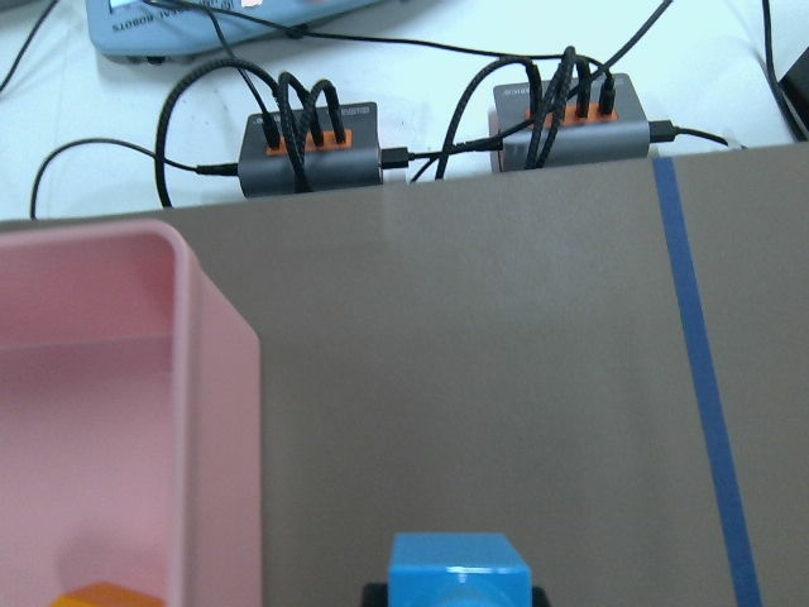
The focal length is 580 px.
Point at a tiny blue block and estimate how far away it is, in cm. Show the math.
Pixel: (459, 572)
Edge pixels: (388, 569), (530, 569)
Apparent size = 530 − 388 = 142 px
Physical size ≈ 3.3 cm
Depth = focal length × physical size / apparent size = 580 × 3.3 / 142 = 13.5 cm
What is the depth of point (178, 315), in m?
0.175
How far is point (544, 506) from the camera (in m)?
0.250
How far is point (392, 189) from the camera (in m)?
0.297
